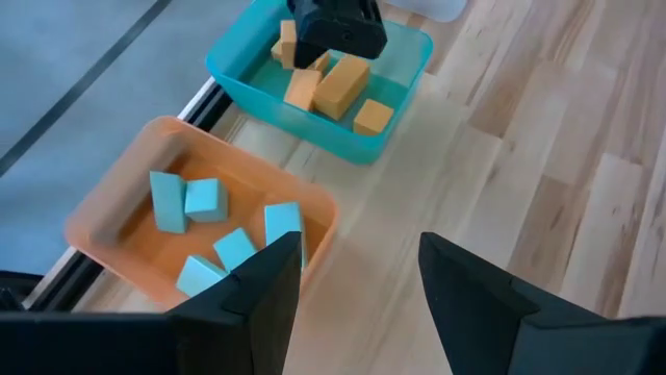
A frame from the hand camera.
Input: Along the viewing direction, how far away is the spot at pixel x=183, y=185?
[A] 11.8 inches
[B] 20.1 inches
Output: A
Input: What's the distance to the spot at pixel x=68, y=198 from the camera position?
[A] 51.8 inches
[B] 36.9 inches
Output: A
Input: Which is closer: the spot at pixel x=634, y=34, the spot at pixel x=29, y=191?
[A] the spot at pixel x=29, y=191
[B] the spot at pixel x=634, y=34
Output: B
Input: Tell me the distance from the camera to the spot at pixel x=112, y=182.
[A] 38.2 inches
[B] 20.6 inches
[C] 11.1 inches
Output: C
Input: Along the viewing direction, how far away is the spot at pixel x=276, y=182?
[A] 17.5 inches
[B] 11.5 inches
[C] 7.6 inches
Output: B
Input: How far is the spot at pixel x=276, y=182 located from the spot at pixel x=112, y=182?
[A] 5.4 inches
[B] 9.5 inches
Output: A
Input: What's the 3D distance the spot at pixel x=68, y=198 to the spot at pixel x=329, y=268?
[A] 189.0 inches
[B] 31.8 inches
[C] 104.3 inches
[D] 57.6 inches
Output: D
